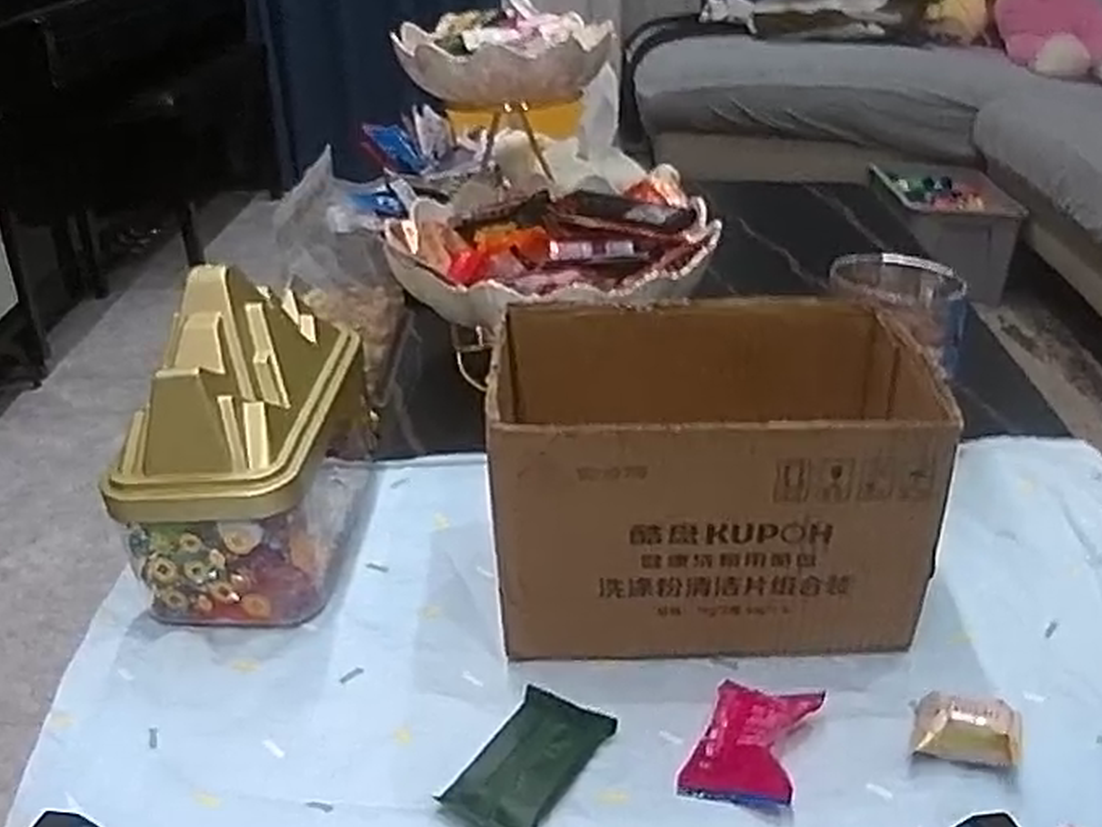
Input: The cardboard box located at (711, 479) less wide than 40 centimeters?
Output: Yes
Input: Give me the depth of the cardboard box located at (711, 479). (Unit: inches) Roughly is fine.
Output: 18 inches
